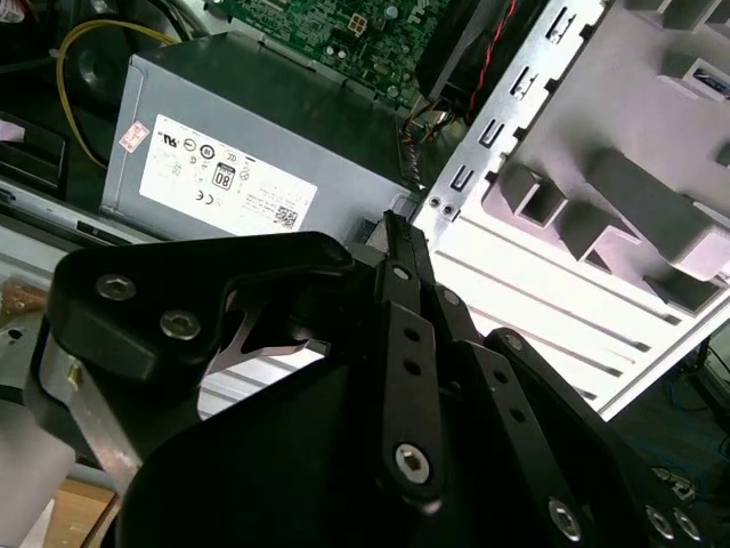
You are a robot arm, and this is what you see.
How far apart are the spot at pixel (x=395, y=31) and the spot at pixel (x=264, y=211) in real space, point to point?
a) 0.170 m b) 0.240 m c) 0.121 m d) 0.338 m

a) 0.170 m

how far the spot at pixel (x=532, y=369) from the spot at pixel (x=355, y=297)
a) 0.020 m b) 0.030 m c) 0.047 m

c) 0.047 m

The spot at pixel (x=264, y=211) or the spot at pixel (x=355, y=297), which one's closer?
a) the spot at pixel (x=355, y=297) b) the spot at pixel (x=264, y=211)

a) the spot at pixel (x=355, y=297)

